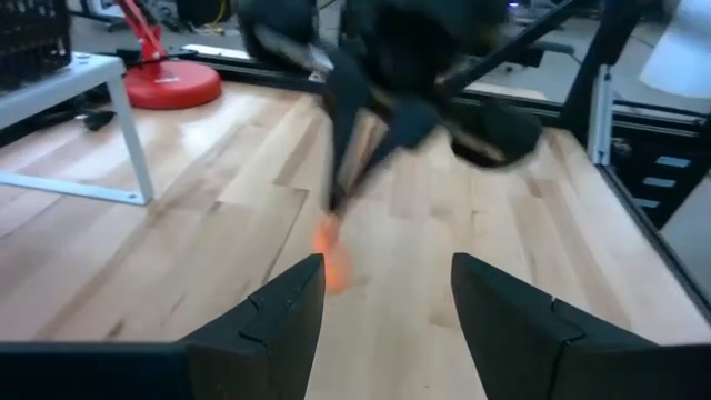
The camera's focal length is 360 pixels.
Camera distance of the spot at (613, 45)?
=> about 50.9 cm
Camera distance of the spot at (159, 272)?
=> about 28.7 cm
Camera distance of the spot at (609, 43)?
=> about 50.9 cm
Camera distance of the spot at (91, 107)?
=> about 48.1 cm
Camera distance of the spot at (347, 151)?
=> about 19.6 cm
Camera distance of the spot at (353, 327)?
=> about 26.2 cm
